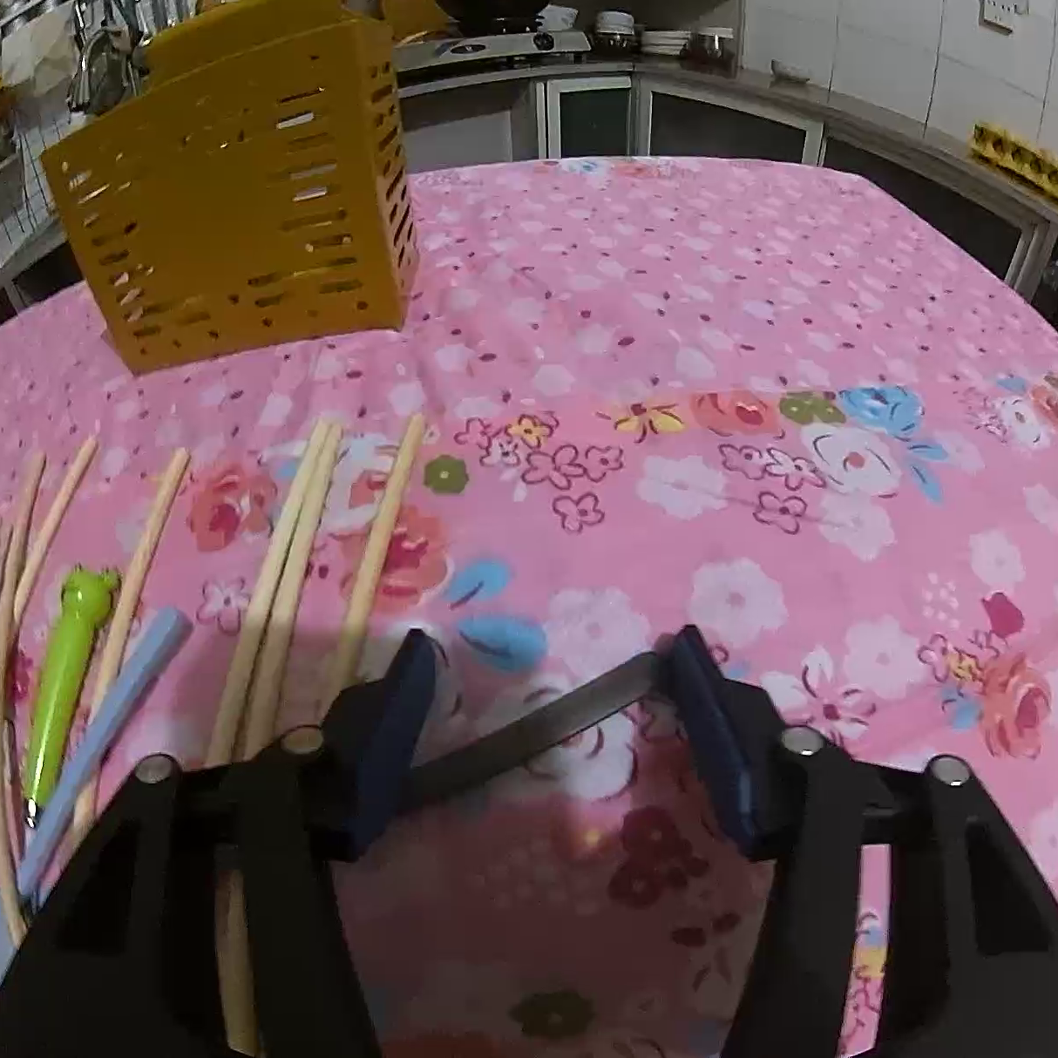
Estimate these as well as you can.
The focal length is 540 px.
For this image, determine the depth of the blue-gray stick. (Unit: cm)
12.0 centimeters
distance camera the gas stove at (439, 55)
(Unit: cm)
82.9 centimeters
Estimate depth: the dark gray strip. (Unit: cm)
10.5 centimeters
